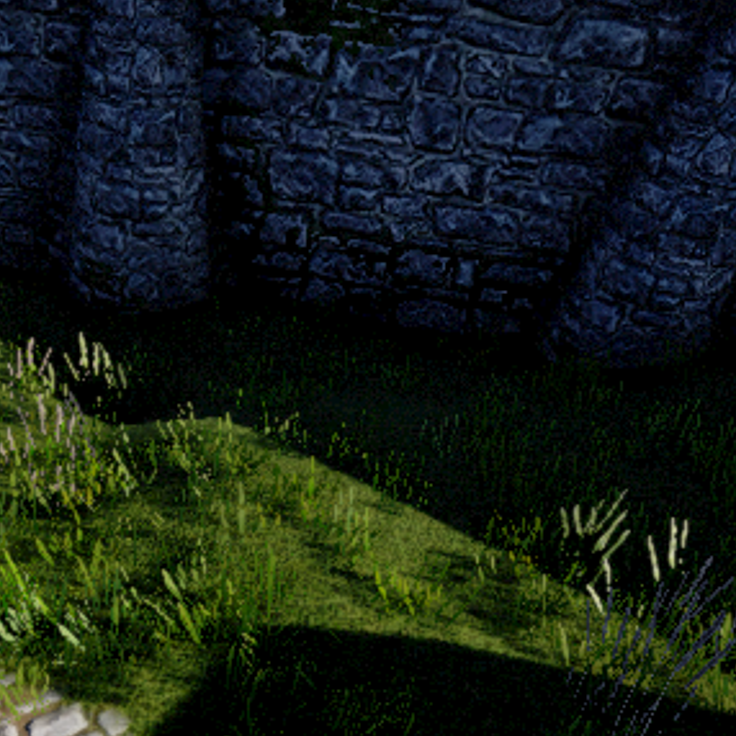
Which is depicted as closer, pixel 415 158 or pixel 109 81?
pixel 109 81

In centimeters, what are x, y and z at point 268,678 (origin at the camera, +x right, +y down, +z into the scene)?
(-69, 218, 547)

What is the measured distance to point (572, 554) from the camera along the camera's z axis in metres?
7.91

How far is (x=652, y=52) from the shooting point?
12901 millimetres

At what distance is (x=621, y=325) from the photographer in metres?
13.1

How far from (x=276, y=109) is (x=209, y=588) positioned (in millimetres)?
9157

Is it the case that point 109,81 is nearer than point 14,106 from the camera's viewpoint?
Yes

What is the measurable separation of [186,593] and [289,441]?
9.78 ft

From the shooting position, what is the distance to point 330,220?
14.3 metres

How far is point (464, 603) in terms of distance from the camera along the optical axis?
6.76 meters

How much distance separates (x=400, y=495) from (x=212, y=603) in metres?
3.19

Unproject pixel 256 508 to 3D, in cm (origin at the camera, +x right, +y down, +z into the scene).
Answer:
(-107, 133, 757)

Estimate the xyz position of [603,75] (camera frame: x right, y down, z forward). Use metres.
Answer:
(3.14, -3.92, 13.06)

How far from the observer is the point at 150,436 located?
934 cm

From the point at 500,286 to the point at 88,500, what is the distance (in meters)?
9.23

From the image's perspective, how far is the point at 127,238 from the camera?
12.8 meters

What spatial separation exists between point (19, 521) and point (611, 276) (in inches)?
368

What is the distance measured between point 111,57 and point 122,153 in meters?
1.25

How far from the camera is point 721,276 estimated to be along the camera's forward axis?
42.5ft

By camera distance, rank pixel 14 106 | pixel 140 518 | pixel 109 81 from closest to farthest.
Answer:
pixel 140 518
pixel 109 81
pixel 14 106

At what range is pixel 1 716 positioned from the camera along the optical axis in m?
4.82

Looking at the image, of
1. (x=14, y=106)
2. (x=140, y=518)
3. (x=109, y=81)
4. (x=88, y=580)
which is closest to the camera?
(x=88, y=580)
